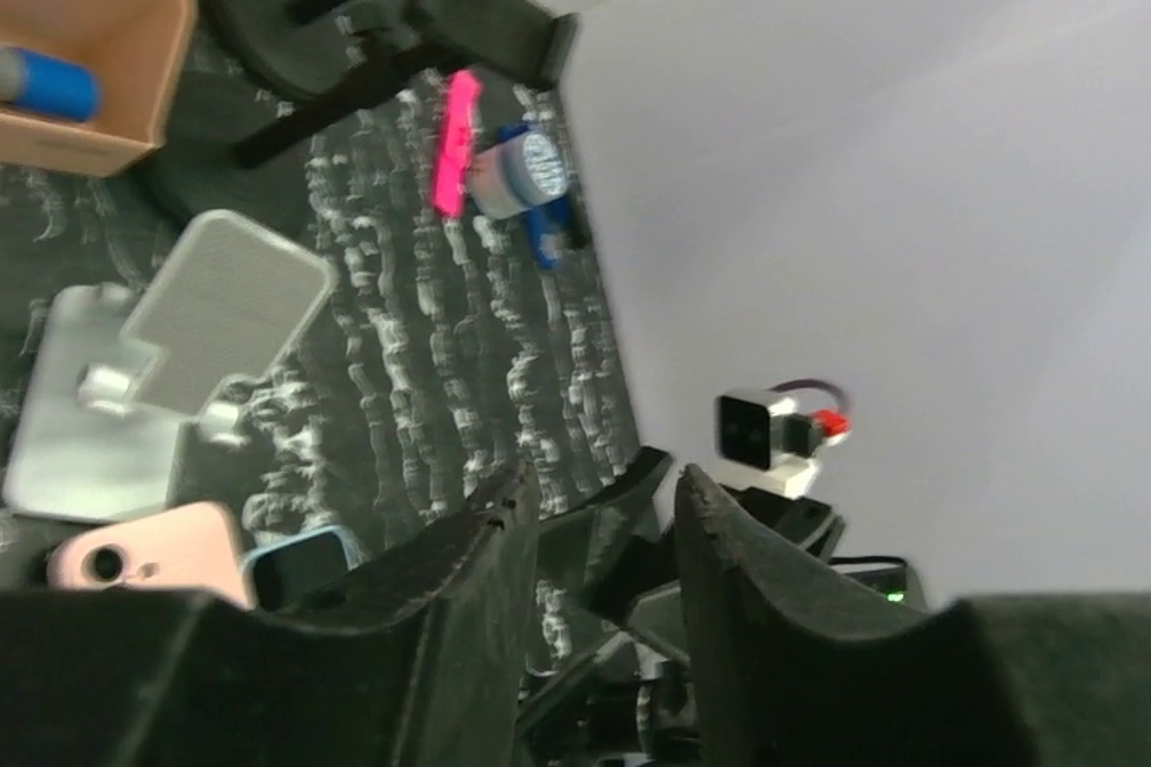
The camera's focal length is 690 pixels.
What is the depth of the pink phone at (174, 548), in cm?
30.6
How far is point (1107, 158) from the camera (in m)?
0.665
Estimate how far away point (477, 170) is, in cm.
64.1
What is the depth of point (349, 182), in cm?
51.6
